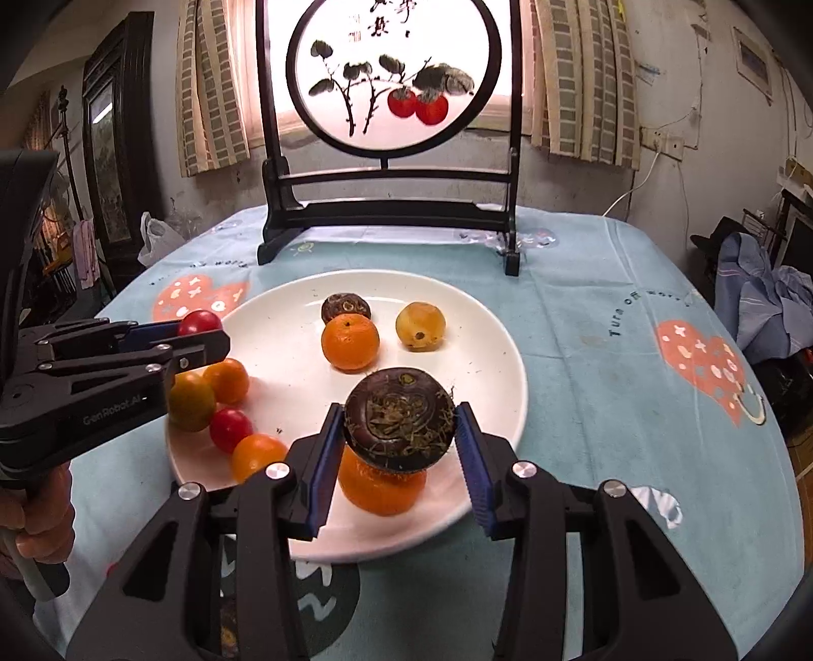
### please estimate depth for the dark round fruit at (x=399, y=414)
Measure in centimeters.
10.8 cm

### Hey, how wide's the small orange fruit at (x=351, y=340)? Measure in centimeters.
4.4 cm

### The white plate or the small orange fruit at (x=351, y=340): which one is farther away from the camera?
The white plate

